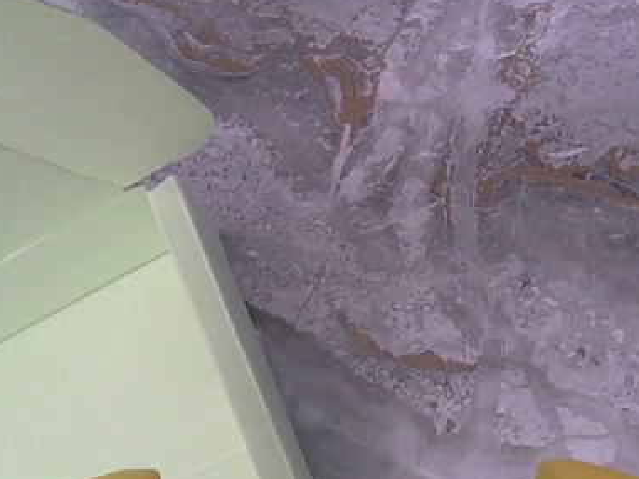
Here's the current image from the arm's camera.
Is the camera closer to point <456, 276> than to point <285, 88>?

Yes

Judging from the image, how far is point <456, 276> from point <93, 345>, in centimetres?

11.3 cm

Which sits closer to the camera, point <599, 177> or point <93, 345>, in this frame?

Point <599, 177>

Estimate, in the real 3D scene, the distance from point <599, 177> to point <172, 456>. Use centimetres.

14.3 cm

